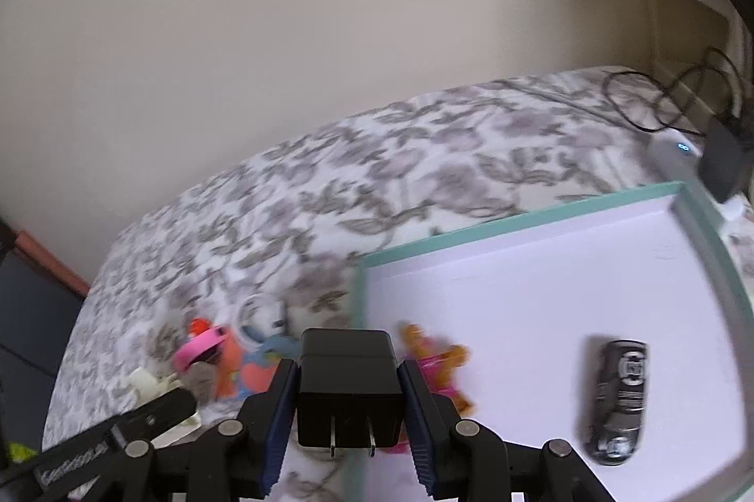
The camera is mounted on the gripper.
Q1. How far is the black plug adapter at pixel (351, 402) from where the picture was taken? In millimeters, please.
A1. 99 millimeters.

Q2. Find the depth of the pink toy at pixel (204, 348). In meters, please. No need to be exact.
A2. 0.27 meters.

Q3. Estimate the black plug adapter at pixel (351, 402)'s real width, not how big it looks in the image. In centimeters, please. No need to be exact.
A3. 3 centimeters.

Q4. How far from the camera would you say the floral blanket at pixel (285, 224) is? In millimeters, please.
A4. 365 millimeters.

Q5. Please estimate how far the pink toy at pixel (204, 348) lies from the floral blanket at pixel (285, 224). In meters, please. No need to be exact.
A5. 0.17 meters.

